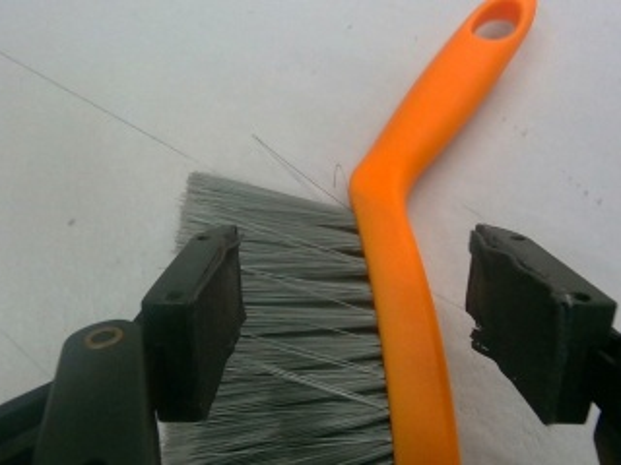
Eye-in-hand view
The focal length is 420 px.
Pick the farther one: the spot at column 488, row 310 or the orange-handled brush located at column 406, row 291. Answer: It would be the orange-handled brush located at column 406, row 291.
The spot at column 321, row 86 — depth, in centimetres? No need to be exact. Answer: That's 18 centimetres.
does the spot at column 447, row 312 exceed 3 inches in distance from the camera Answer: yes
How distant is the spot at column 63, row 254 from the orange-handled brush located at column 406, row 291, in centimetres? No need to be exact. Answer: Approximately 13 centimetres.
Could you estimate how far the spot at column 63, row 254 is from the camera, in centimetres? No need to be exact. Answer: It's 16 centimetres away.
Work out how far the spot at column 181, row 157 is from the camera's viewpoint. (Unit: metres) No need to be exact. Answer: The spot at column 181, row 157 sits about 0.17 metres away.
